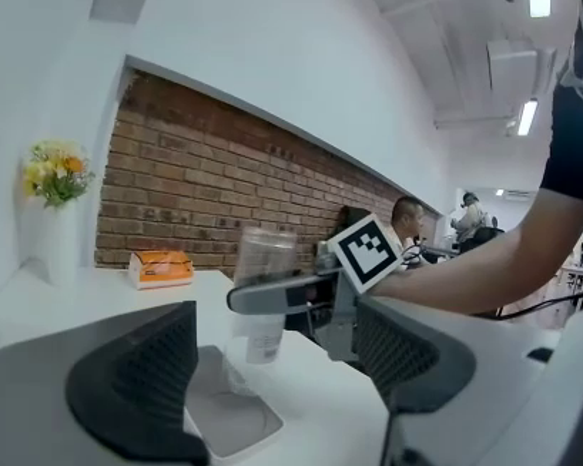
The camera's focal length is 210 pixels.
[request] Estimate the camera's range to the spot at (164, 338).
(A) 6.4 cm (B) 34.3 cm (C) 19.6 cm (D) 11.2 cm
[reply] A
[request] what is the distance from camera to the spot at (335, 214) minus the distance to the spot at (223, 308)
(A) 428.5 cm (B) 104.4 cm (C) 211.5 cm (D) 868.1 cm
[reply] B
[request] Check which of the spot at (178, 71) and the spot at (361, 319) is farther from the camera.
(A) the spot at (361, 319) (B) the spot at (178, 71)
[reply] B
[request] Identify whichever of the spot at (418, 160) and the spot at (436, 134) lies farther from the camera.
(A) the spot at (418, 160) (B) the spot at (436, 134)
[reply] B
